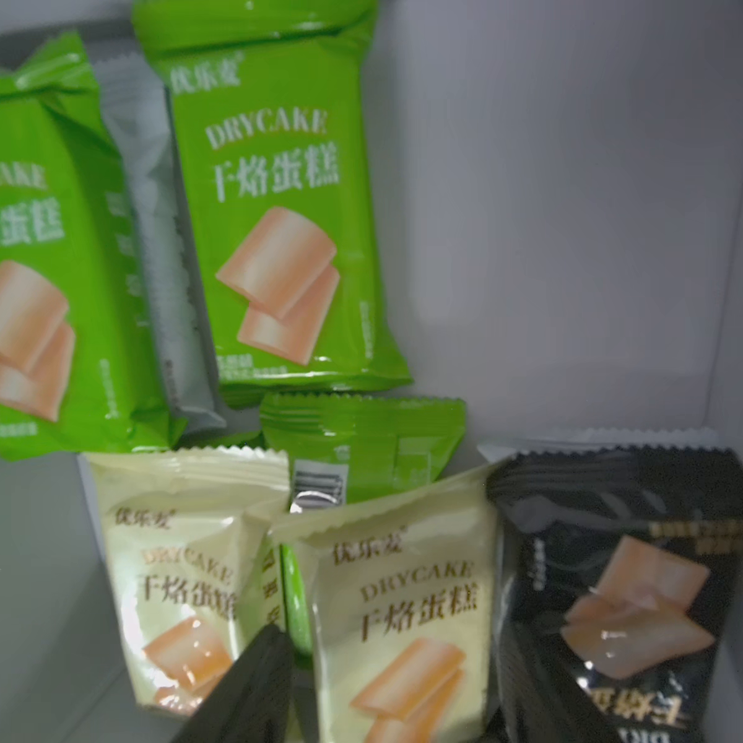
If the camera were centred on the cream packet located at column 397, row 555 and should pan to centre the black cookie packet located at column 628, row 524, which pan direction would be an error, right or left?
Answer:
Left
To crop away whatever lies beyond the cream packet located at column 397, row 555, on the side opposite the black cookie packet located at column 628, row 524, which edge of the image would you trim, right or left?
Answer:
Left
